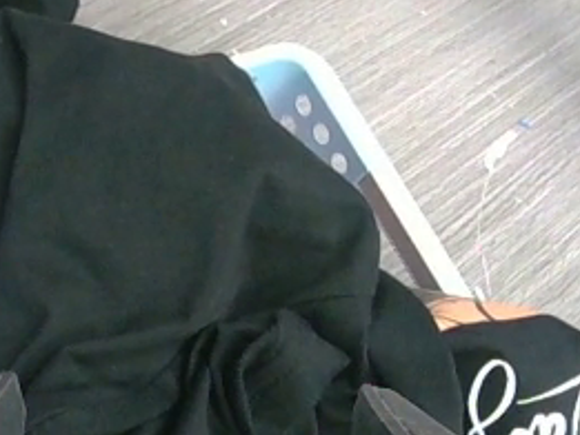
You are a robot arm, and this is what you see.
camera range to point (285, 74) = 36.6 cm.
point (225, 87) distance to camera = 27.5 cm.
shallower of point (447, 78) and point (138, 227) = Point (138, 227).
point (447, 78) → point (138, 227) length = 30.7 cm.
